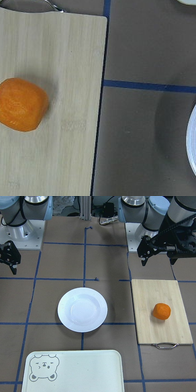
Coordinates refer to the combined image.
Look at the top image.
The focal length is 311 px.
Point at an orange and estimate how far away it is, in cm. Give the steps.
Position in the image: (19, 105)
Edge pixels: (8, 127), (30, 82)
Size in pixels = sqrt((30 - 8)**2 + (127 - 82)**2) = 50 px
True size ~ 6.9 cm
Depth = focal length * true size / size in pixels = 311 * 6.9 / 50 = 42.9 cm
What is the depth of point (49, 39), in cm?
46.3
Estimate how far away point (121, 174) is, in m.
0.51
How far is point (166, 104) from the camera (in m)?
0.48
